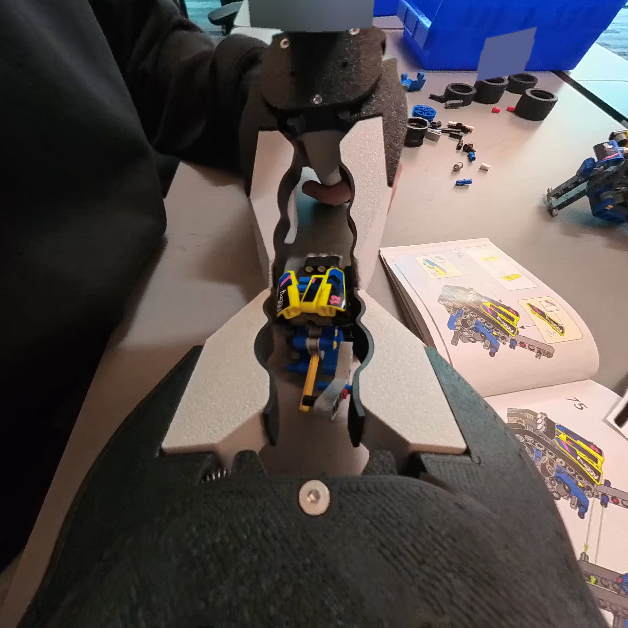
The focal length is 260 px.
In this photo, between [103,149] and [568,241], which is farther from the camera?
[568,241]

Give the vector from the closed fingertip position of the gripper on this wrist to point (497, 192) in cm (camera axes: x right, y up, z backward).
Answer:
(19.5, 11.5, -12.7)

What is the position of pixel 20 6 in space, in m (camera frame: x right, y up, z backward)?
(-0.150, 0.158, -0.135)

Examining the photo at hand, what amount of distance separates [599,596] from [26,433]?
0.300 metres

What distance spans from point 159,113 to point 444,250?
321mm

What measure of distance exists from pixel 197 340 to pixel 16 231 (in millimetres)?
109

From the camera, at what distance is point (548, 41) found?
0.424 meters

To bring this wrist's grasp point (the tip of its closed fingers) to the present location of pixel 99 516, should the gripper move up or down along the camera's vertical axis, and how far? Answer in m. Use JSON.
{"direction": "down", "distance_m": 0.053}

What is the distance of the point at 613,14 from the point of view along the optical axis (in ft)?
1.305

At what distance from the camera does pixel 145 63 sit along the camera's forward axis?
257mm

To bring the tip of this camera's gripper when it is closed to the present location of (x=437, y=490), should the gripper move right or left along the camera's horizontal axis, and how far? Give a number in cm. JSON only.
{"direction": "right", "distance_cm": 2.4}

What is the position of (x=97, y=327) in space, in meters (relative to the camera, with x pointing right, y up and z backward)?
(-0.145, -0.009, -0.177)

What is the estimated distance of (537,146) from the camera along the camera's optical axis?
0.330 m

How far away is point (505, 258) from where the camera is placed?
221mm

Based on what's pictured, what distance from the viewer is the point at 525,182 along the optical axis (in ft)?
0.952

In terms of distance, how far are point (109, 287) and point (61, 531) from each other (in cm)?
13.5

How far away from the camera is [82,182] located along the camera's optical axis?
0.172 metres

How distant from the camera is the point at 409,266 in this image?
21.4cm

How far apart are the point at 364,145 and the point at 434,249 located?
11.9 cm

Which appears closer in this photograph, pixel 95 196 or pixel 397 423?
pixel 397 423

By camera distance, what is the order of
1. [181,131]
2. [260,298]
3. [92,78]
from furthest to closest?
[181,131], [92,78], [260,298]

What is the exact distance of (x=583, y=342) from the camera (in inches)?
6.58

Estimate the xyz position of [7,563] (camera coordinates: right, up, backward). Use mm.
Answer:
(-186, -152, -160)

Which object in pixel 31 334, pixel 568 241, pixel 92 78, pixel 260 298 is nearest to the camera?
pixel 260 298

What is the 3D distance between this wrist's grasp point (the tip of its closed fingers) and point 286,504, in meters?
0.115

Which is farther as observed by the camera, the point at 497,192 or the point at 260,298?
the point at 497,192

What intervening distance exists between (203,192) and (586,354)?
338 mm
